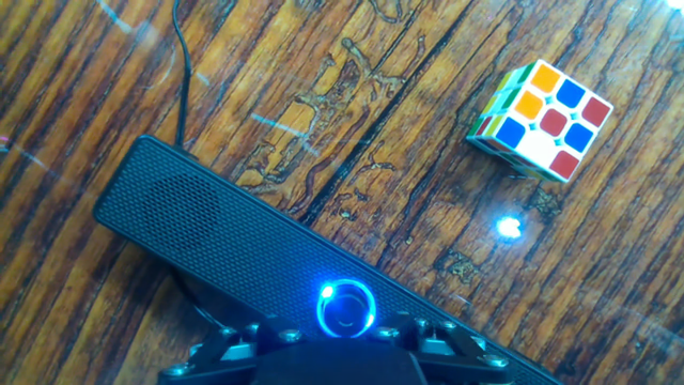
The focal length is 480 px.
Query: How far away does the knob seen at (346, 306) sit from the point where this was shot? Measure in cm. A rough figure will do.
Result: 29cm.
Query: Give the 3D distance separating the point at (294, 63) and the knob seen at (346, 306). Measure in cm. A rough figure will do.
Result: 17cm.
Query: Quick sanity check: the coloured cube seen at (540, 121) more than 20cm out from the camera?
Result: Yes.
